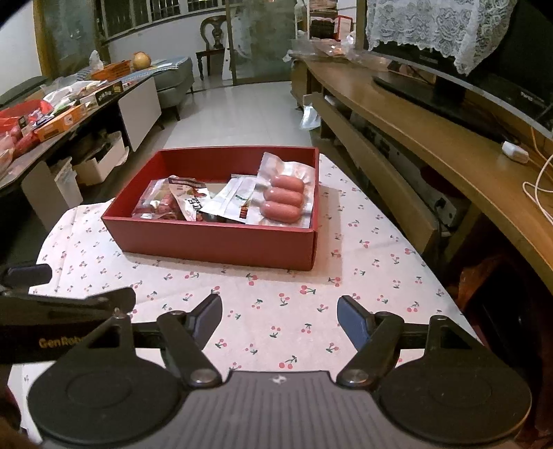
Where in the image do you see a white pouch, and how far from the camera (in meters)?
(235, 198), 0.346 meters

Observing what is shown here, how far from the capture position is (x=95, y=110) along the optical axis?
651 mm

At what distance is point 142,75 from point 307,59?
100.5 cm

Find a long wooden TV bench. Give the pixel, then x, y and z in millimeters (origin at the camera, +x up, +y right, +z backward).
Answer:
[449,145], at (141, 254, -303)

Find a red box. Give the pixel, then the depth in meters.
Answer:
(221, 241), 0.290 meters

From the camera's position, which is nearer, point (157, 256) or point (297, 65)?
point (157, 256)

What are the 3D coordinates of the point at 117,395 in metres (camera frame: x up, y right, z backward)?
(-0.035, -0.036, -0.041)

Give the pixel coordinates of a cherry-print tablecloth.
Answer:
[363, 262]

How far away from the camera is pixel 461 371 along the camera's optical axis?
4.8 centimetres

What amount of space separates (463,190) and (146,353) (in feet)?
1.290

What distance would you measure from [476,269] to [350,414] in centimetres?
36.2

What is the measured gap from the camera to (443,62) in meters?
0.398

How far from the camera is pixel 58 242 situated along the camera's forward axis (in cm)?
34.3

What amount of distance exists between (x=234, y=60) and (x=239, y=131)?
61.33 inches

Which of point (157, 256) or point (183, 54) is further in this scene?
point (183, 54)

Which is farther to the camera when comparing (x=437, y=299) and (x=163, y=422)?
(x=437, y=299)

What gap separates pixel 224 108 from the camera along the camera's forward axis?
1.664 metres

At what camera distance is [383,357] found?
6.4 centimetres

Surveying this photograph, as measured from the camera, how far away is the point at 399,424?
0.124ft

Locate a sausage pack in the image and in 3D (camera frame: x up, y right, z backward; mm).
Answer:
(284,197), at (48, 7, -281)

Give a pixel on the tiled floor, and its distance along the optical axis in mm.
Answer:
(238, 114), 1539 mm

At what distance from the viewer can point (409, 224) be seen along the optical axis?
1.132 feet

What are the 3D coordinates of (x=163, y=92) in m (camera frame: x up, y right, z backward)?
(0.954, -0.742, -1.343)
